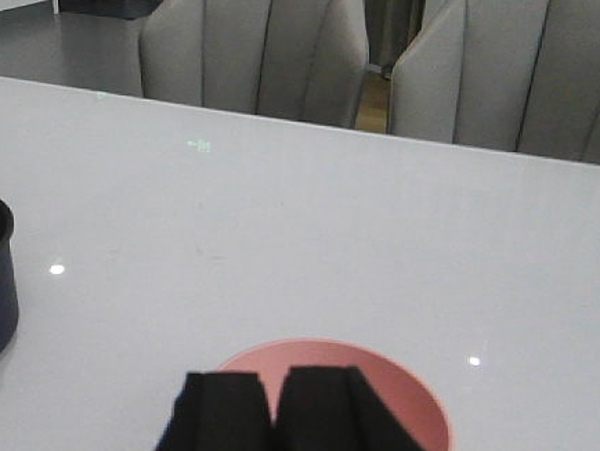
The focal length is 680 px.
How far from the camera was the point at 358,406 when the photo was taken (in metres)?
0.096

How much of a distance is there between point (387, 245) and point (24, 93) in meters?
0.640

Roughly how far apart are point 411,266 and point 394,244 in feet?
0.135

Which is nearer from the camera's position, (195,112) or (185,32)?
(195,112)

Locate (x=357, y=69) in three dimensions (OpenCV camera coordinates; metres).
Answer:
(0.106, -0.289, 1.282)

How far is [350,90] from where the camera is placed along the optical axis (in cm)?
129.3

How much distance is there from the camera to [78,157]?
0.801 m

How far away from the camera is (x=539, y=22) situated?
1277 mm

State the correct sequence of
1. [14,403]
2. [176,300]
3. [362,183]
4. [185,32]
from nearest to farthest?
[14,403] < [176,300] < [362,183] < [185,32]

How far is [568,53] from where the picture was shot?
1250mm

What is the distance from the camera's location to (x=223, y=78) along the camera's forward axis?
4.772ft

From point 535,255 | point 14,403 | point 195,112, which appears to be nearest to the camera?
point 14,403

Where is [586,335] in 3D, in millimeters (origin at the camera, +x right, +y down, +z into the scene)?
(222, 85, 546)

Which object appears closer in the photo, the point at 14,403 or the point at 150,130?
the point at 14,403

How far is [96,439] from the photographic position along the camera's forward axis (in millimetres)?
409

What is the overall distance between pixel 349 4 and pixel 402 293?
0.889 meters

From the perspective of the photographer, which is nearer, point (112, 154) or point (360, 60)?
point (112, 154)

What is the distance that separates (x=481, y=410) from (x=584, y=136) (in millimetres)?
920

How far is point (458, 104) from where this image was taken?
4.274 feet

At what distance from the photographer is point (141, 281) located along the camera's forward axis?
0.570m

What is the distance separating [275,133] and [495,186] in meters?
0.290

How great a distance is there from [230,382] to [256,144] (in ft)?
2.563

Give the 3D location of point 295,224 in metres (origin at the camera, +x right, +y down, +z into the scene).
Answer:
(-0.005, -0.001, 0.683)
